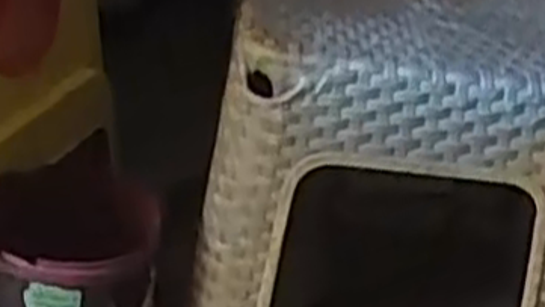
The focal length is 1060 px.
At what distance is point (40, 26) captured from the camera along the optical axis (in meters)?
0.895

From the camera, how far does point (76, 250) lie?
1128 mm

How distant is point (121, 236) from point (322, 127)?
0.480m

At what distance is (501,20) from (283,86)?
0.215 m

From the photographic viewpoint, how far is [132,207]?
3.665 feet

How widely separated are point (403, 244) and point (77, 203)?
1.213 feet

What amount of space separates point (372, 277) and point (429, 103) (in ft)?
1.637

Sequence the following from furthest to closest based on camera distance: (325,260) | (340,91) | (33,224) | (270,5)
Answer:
(325,260)
(33,224)
(270,5)
(340,91)

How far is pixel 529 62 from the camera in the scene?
76.0 cm

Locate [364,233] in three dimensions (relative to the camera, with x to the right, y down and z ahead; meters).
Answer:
(0.101, 0.088, 1.159)

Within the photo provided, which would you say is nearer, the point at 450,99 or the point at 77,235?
the point at 450,99

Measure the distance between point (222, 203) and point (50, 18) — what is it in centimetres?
25.3

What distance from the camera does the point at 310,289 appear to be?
1143 mm

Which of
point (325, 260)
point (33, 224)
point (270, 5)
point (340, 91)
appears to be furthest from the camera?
point (325, 260)

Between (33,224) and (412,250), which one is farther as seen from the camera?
(412,250)

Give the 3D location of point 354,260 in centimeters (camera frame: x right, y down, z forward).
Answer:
(9.0, 11.8, 116.7)

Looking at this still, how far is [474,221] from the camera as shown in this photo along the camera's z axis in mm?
1232

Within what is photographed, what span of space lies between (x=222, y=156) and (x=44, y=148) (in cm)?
19.0

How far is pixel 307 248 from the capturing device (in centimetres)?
112.9

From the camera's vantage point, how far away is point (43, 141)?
86.7cm

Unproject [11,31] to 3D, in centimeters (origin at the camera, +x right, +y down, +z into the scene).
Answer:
(-21.1, -9.9, 86.3)

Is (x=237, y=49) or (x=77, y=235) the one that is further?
(x=77, y=235)

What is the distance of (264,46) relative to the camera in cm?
72.5
